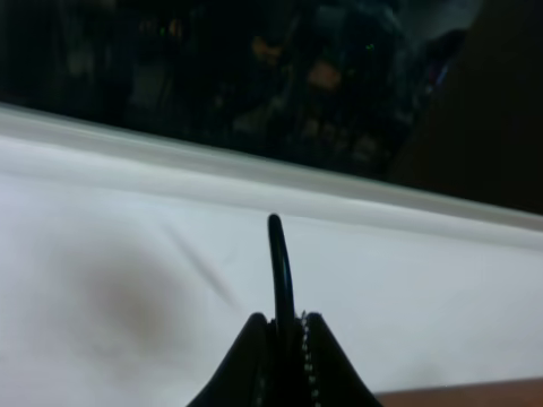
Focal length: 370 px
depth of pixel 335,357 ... 3 inches
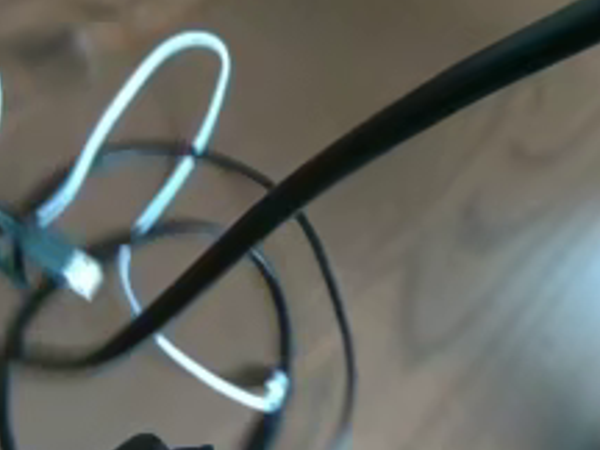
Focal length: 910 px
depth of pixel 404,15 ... 22 inches
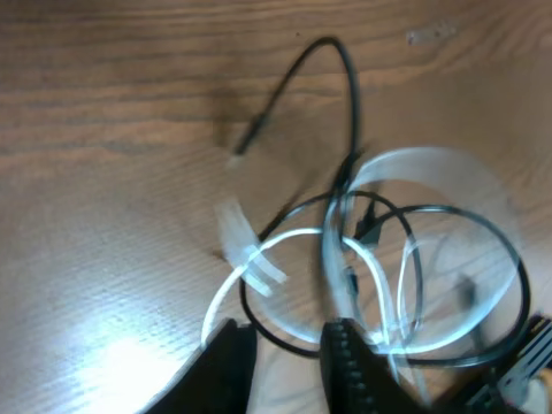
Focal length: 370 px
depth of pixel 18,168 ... 9 inches
